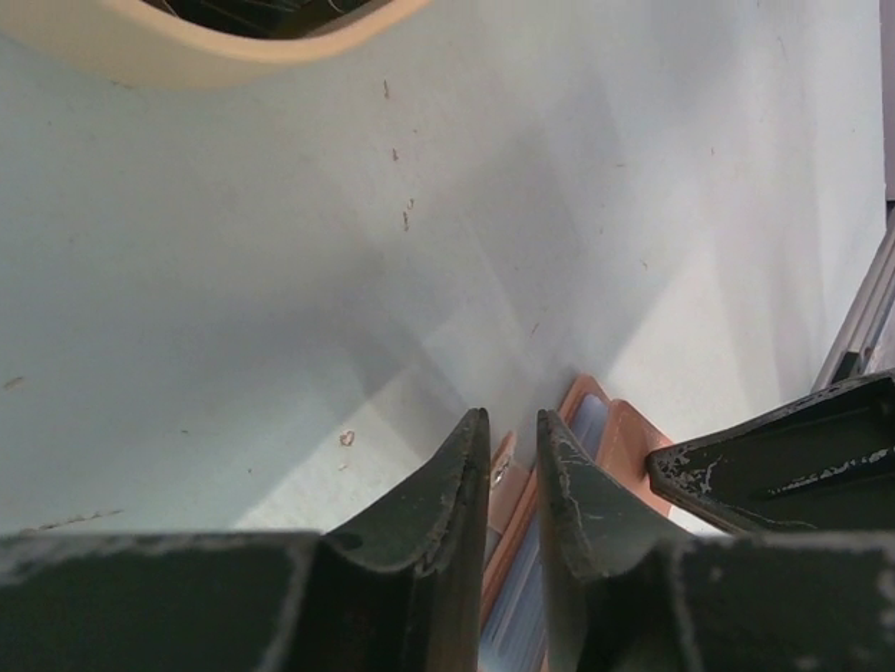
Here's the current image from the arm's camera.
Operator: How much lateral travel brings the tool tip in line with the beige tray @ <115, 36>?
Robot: Left: 2.1 inches
